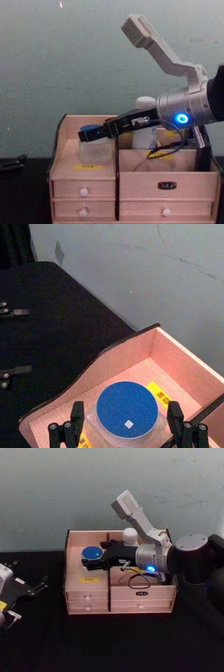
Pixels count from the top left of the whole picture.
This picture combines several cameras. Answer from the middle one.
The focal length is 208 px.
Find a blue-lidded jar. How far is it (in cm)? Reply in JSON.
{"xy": [126, 409], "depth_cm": 17.3}
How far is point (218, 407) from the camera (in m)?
0.19
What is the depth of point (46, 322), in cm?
46.7
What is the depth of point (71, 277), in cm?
61.3
